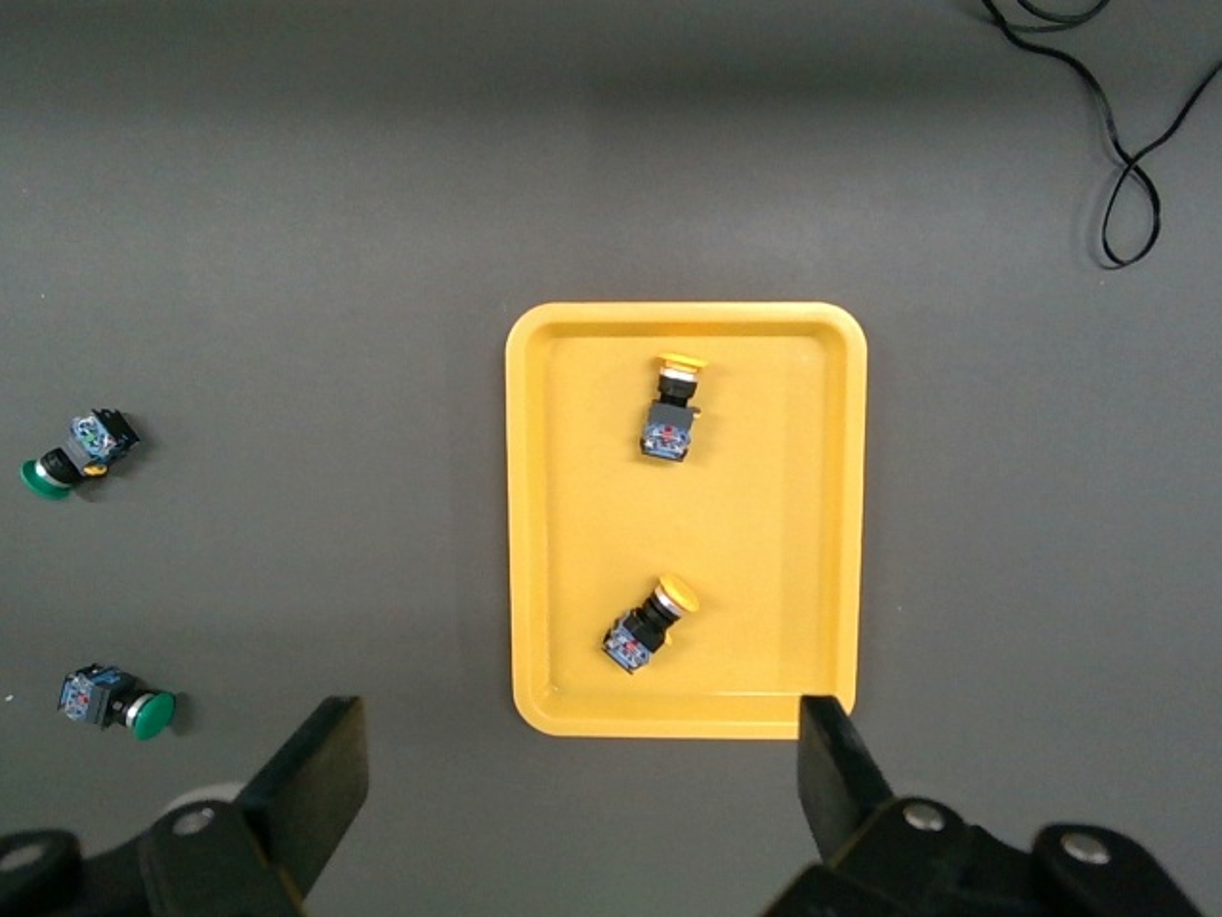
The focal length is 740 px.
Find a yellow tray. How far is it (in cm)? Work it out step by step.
Pixel: (753, 520)
Opposite edges: (686, 302), (686, 736)
Span in the image = 736 - 302 = 434 px
Actual span ≈ 33.1 cm
Depth = focal length * actual span / span in the image = 740 * 33.1 / 434 = 56.4 cm
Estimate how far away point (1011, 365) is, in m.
0.558
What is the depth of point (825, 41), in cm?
53.9
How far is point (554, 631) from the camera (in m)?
0.595
